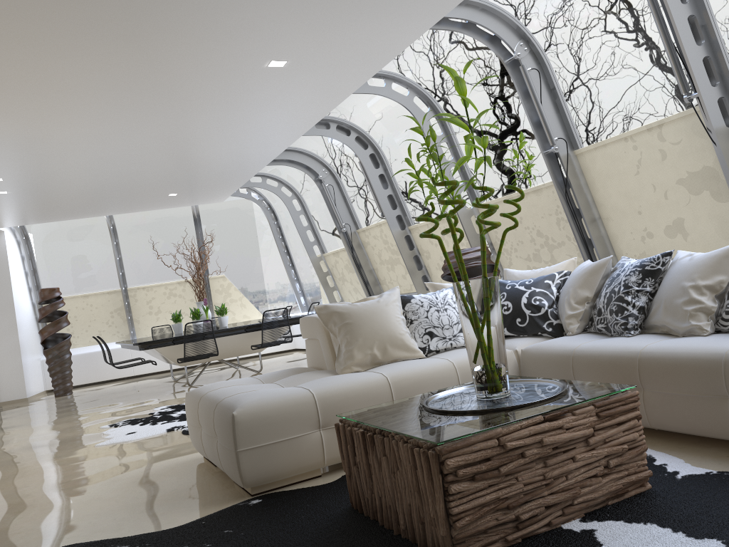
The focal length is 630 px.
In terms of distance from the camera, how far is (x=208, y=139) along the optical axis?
7.06m

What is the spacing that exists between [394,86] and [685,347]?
4.88 meters

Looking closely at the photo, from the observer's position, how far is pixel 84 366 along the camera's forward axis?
11.7m

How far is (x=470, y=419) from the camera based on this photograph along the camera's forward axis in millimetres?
2378

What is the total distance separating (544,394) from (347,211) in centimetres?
738

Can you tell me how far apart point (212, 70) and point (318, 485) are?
134 inches

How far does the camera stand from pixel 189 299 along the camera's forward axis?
12.5 m

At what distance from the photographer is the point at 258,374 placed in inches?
365

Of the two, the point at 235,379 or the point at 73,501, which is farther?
the point at 235,379

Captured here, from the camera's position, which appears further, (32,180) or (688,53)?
(32,180)

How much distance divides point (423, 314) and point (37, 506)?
2628 mm

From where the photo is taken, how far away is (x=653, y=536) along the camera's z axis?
6.88 ft

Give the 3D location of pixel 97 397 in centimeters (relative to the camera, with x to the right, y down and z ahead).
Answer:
(-404, 187, 954)

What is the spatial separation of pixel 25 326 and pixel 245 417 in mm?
9506

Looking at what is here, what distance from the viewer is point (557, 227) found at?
6.20 metres

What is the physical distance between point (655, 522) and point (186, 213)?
36.2 ft

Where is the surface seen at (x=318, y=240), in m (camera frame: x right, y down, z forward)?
(-0.82, -0.59, 11.26)

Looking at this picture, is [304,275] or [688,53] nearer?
[688,53]

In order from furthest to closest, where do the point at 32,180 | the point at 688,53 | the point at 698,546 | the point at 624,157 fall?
the point at 32,180
the point at 624,157
the point at 688,53
the point at 698,546

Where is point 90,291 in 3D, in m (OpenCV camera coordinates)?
(-5.24, 0.35, 12.09)

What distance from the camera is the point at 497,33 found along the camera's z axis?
5424mm

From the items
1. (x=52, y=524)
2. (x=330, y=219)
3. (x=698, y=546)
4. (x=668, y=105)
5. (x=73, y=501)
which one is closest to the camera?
(x=698, y=546)

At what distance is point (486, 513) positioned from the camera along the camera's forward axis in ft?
7.10
